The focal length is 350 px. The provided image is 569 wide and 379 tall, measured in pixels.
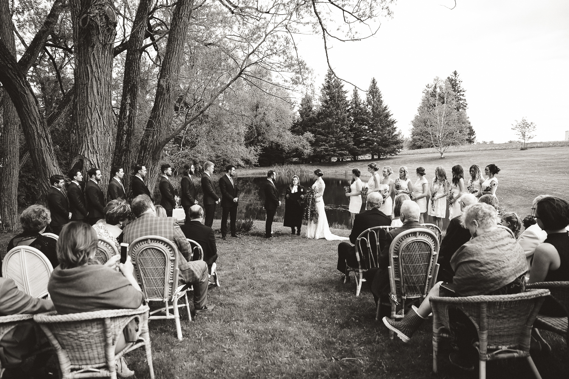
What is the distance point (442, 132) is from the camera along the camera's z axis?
44.9 metres

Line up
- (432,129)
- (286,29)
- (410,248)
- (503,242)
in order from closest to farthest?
(503,242)
(410,248)
(286,29)
(432,129)

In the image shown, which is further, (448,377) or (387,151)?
(387,151)

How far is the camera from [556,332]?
2645mm

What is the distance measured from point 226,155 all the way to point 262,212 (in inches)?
366

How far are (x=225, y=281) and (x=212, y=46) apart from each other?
26.5 ft

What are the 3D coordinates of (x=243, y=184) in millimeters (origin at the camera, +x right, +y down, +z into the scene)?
(-3664, -427, 31216)

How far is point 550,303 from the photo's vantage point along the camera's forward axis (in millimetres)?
2854

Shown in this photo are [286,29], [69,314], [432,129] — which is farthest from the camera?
[432,129]

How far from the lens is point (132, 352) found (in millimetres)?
3347

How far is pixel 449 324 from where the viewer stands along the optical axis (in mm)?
2815

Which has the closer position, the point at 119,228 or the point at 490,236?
the point at 490,236

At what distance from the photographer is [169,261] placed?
3489 millimetres

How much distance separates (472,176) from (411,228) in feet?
15.5

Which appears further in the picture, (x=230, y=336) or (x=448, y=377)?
(x=230, y=336)

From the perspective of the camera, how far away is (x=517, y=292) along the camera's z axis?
2749mm

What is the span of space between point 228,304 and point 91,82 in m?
4.70

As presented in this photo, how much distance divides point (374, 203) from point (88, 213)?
5370mm

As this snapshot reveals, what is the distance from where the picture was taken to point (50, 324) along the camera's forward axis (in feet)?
7.20

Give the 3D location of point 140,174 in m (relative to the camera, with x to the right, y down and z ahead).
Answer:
(-3.14, -0.33, 7.68)

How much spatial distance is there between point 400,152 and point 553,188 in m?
36.7

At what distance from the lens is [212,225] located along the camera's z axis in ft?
35.7

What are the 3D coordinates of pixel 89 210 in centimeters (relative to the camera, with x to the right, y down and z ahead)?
(-372, 41, 674)
